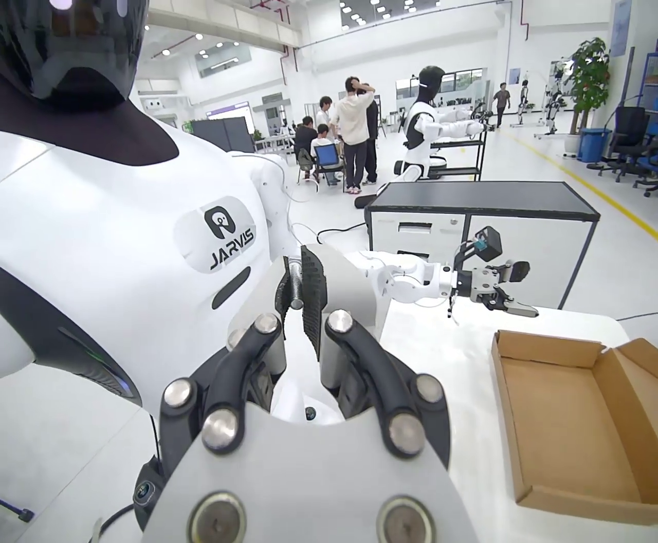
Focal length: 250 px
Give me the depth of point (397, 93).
559.9cm

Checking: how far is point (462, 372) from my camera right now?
53.8cm

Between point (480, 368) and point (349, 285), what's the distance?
60.9cm

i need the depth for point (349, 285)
10.0cm

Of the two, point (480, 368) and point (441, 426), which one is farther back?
Point (480, 368)

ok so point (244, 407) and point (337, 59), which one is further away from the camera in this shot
Point (337, 59)

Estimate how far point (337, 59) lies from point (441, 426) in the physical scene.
752.7cm

